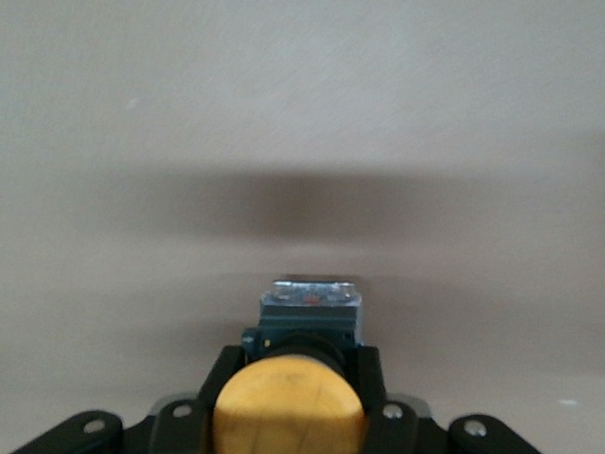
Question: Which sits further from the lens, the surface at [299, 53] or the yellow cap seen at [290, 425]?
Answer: The surface at [299, 53]

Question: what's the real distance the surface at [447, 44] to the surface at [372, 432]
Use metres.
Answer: Approximately 0.154 metres

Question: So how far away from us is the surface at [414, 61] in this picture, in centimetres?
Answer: Approximately 19.2 centimetres

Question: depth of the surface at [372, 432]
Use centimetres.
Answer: Approximately 11.1 centimetres

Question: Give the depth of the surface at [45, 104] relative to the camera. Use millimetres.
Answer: Approximately 205 millimetres

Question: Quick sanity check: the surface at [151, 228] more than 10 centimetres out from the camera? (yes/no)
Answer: Yes

